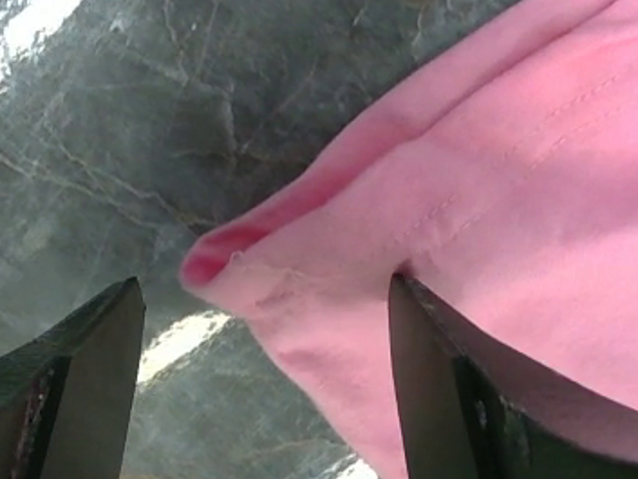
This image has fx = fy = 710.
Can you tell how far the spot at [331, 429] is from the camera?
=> That's 179 millimeters.
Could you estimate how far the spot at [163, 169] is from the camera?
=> Looks like 149 millimeters.
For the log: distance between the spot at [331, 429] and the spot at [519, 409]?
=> 103 millimeters or so.
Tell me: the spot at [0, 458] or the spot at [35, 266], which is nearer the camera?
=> Pretty sure it's the spot at [0, 458].
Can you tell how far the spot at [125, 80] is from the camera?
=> Depth: 141 millimeters.
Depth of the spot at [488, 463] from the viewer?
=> Around 84 millimeters.
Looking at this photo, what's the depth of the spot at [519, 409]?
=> Somewhere near 82 millimeters.
